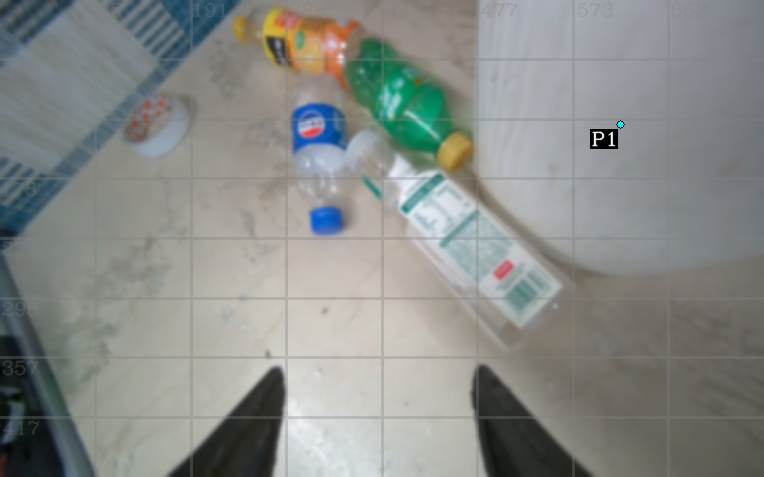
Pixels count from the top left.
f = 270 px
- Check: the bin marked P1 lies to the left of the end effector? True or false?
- False
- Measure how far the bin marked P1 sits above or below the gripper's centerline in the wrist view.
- 3.1 in up
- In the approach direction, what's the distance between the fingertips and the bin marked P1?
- About 1.6 in
